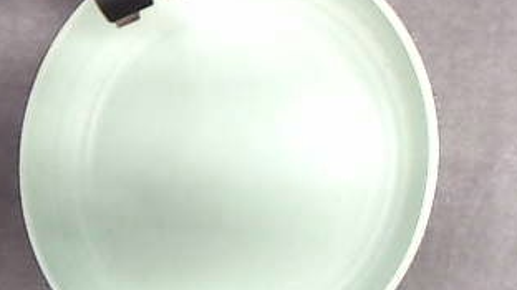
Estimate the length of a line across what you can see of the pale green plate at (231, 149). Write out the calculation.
Physical size: about 20.0 cm
Edge pixels: (43, 269), (418, 60)
Size in the image = sqrt((418 - 43)^2 + (269 - 60)^2) = 429 px
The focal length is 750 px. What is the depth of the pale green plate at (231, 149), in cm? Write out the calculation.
Distance from the camera = focal length * physical size / size in the image = 750 * 20.0 / 429 = 35.0 cm
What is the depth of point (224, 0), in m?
0.348
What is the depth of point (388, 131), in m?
0.325
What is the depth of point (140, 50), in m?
0.367
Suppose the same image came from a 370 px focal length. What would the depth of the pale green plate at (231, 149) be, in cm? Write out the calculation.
Distance from the camera = focal length * physical size / size in the image = 370 * 20.0 / 429 = 17.2 cm
